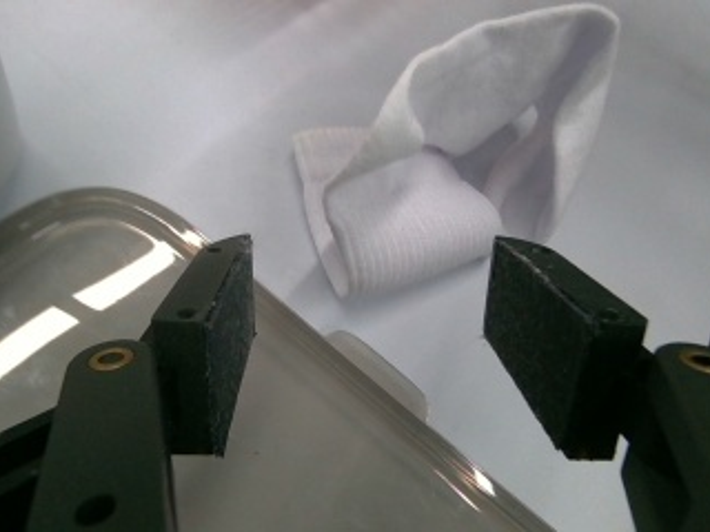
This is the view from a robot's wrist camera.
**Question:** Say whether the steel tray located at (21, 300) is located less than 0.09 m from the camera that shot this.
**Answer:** No.

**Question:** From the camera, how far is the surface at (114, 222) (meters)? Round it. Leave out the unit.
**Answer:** 0.15

